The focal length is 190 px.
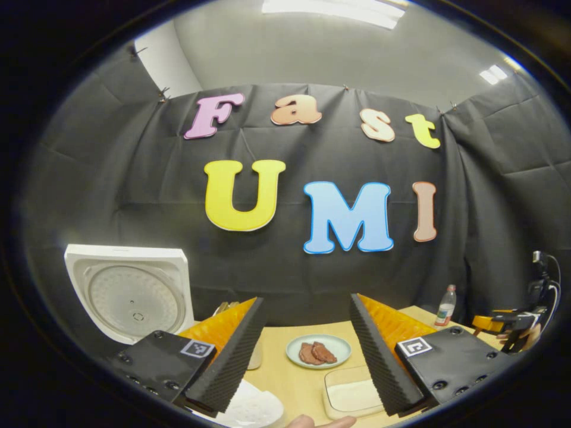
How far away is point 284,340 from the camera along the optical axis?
57.7 centimetres

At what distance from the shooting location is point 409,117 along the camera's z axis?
0.841 m

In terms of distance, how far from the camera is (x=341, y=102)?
864 mm

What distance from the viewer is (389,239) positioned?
2.396 feet

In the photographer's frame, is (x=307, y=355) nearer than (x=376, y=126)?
Yes

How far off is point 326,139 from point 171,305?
2.968 ft

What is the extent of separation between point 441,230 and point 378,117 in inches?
30.70

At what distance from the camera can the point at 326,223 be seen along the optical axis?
0.743m

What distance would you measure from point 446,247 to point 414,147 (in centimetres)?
63.1

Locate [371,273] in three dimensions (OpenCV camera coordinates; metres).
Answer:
(0.362, 0.291, 0.714)

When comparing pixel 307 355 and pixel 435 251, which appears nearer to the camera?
pixel 307 355

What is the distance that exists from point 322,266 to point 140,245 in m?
0.836

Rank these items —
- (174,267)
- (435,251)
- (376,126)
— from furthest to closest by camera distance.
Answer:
(376,126)
(435,251)
(174,267)

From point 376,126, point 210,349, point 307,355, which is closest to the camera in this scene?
point 210,349

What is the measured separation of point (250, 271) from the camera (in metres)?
0.719

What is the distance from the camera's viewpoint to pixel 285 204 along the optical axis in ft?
2.500

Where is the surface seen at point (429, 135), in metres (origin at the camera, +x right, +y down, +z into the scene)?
(0.863, -0.555, 0.819)

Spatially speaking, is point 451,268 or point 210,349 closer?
point 210,349

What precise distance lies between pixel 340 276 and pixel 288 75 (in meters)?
2.563

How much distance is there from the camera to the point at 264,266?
0.723 metres

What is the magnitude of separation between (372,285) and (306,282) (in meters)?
0.290

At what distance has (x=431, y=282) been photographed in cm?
67.7

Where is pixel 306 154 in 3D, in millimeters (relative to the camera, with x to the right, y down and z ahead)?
(90, -301, 800)
